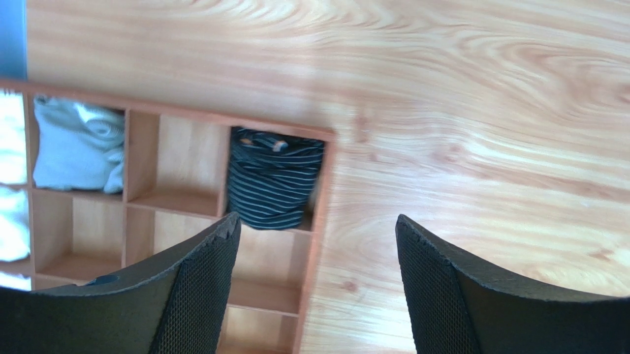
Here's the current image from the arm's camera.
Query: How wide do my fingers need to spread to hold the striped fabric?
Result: 7.2 centimeters
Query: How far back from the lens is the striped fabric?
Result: 26.0 centimeters
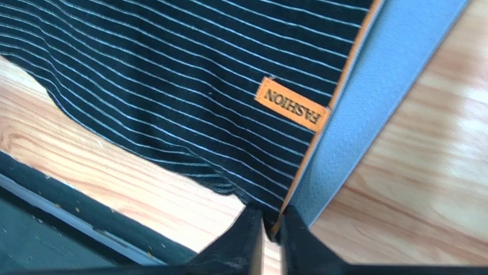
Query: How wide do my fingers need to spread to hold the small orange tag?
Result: 1.0 centimeters
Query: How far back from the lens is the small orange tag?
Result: 13.6 centimeters
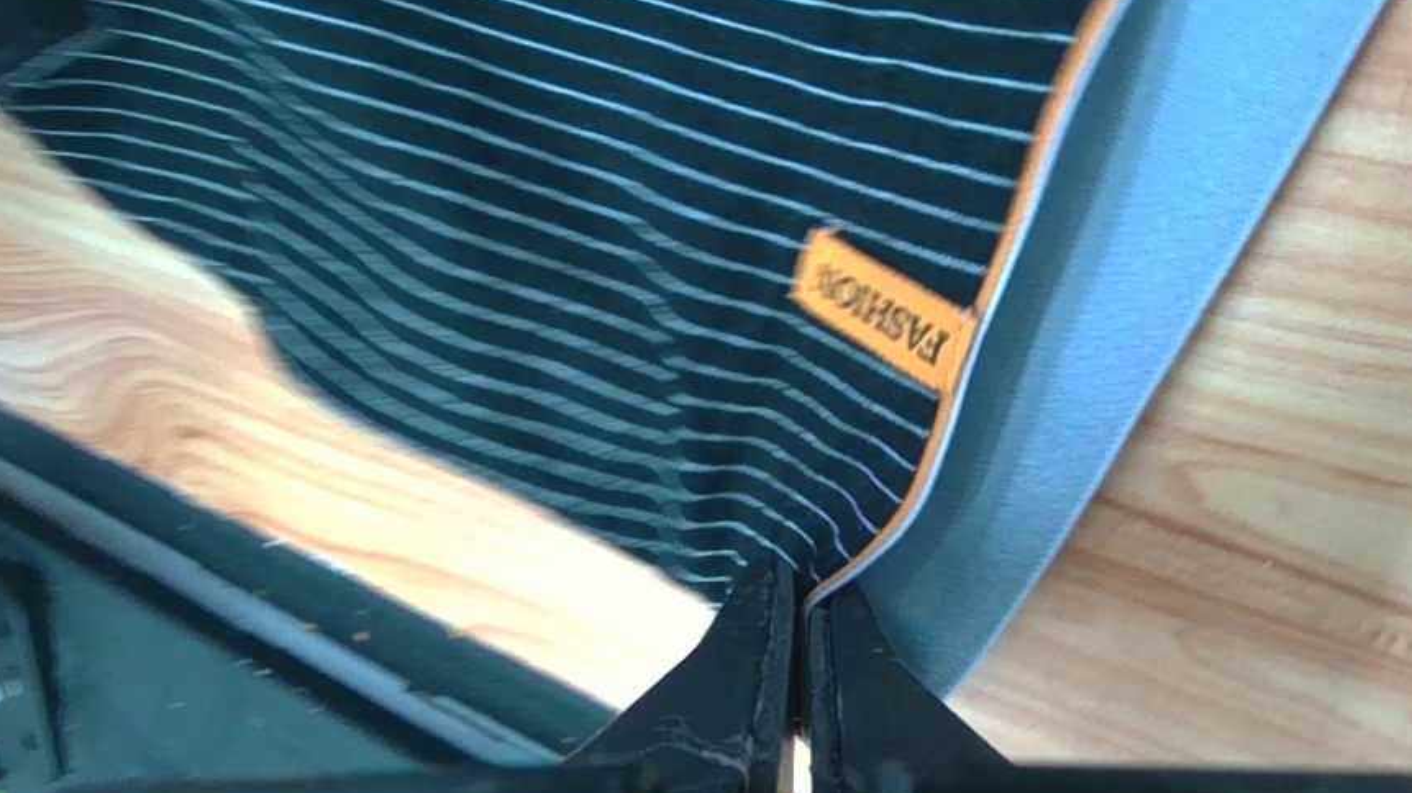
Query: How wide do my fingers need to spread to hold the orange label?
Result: 1.0 centimeters
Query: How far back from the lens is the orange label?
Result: 13.7 centimeters
